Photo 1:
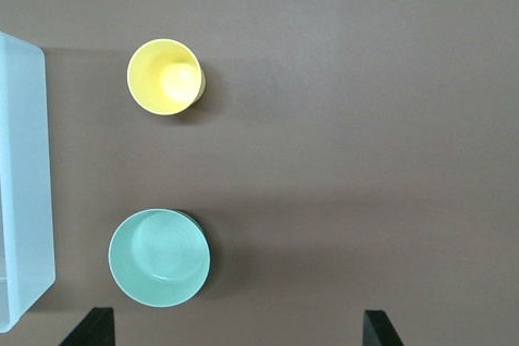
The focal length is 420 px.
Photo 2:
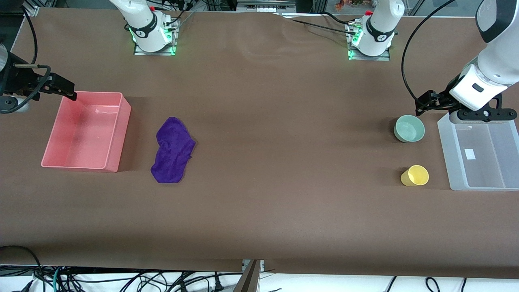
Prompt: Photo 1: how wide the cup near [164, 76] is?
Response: Around 8.2 centimeters

